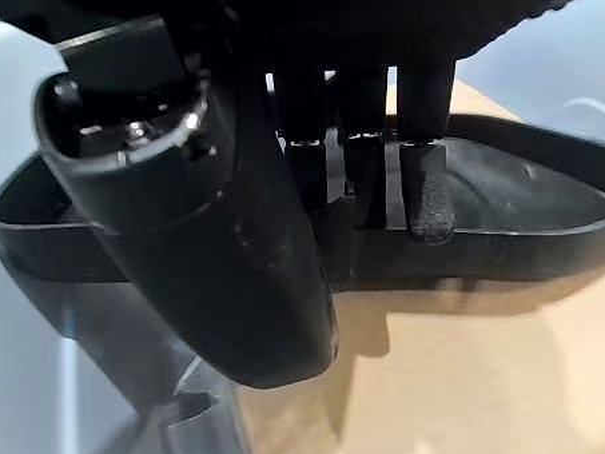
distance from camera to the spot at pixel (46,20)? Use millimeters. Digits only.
52

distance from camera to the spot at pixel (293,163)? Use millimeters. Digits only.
124

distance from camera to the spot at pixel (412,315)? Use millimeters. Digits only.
132

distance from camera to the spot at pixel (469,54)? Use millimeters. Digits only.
69

